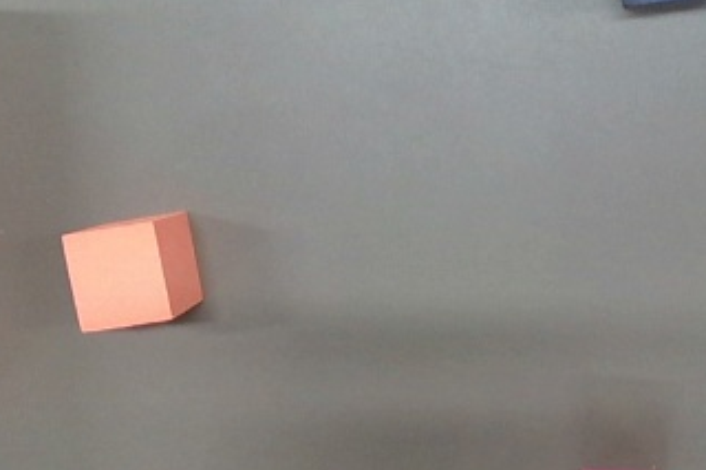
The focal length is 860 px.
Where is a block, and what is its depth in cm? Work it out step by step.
Pixel: (133, 270)
Opposite edges: (70, 285), (196, 260)
Apparent size = sqrt((196 - 70)**2 + (285 - 260)**2) = 128 px
True size ~ 7.9 cm
Depth = focal length * true size / apparent size = 860 * 7.9 / 128 = 53.1 cm
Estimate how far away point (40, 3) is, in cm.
56.2
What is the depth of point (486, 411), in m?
0.584
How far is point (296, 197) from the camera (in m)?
0.570
